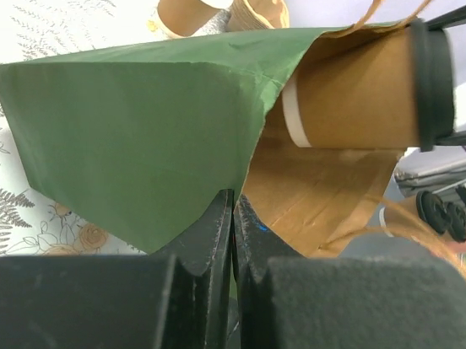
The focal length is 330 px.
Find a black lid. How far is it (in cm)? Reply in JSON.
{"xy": [430, 50], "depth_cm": 19.2}
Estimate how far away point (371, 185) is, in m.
0.25
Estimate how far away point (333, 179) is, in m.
0.26
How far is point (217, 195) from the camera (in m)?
0.14
